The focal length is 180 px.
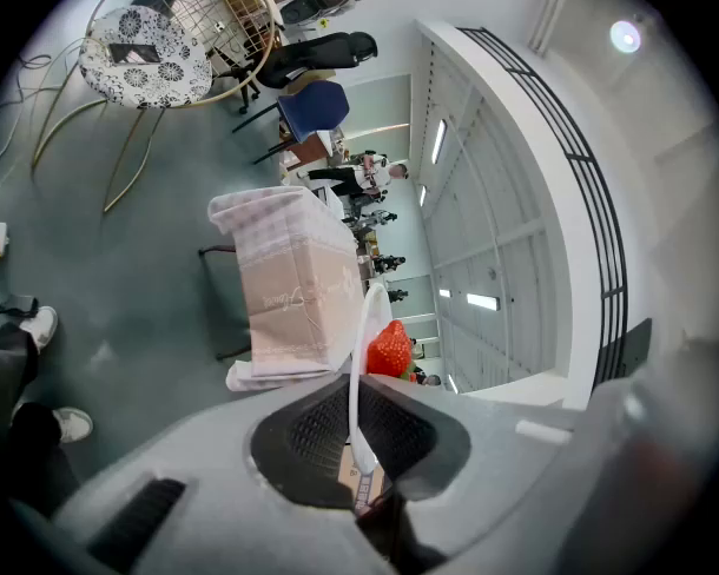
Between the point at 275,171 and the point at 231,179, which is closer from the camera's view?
the point at 231,179

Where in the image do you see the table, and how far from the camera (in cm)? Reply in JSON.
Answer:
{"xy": [294, 290], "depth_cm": 54.0}

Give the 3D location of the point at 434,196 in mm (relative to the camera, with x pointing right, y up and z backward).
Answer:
(2134, 2601, -4543)

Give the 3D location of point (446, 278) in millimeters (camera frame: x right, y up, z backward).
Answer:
(2794, 287, -5426)

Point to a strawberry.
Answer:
(389, 349)

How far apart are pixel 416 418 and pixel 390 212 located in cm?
616.2

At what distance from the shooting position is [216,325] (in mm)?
758

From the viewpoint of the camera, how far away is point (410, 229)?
552.9cm

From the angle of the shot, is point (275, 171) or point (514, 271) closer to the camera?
point (275, 171)

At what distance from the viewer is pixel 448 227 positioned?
4452 mm

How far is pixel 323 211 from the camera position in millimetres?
687

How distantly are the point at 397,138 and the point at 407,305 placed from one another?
508.5 cm

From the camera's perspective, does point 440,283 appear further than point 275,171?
Yes

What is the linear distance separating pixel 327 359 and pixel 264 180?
5.038ft

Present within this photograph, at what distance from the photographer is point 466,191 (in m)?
3.04

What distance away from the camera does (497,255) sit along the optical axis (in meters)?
2.17

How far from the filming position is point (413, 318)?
5632 mm

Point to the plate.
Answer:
(362, 356)

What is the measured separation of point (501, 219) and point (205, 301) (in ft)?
11.21

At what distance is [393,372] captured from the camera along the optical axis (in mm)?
120
